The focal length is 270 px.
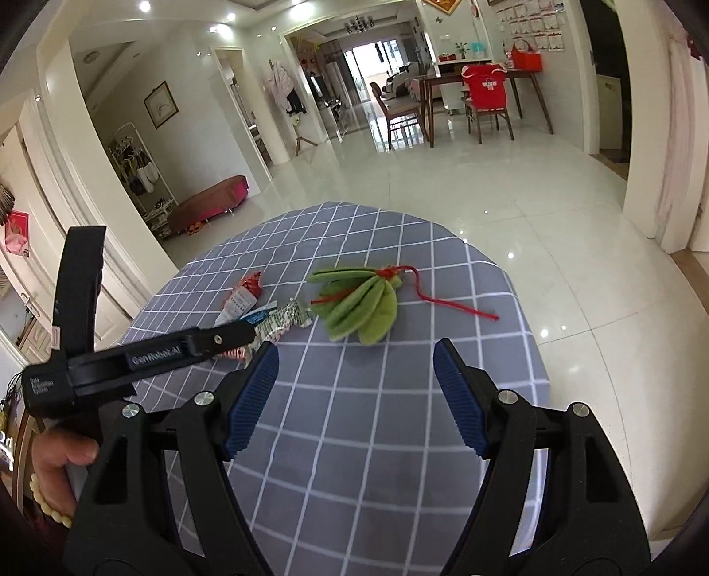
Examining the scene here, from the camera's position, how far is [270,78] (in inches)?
128.54

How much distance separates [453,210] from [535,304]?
83.0 cm

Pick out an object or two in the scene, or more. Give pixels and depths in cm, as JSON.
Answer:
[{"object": "green fabric ornament", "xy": [359, 301], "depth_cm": 21.3}]

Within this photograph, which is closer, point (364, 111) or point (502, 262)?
point (502, 262)

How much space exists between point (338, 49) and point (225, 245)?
534.1cm

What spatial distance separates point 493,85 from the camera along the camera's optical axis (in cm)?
181.6

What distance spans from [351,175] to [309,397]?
2.544 m

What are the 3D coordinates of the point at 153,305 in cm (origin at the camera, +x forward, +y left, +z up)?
(36.7, 34.4, -5.6)

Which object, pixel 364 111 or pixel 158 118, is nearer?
pixel 158 118

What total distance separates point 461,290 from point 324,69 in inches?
215.71

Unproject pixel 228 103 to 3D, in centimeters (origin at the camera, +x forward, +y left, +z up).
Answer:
(248.5, 149.4, 197.4)

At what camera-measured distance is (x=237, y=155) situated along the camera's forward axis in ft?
9.017

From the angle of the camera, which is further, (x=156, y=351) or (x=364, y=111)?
(x=364, y=111)

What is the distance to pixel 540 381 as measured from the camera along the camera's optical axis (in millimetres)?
130

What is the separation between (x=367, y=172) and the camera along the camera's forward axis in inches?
96.34

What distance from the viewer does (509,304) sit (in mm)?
179

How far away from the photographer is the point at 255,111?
132.17 inches

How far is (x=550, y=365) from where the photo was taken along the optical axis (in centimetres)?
71.5
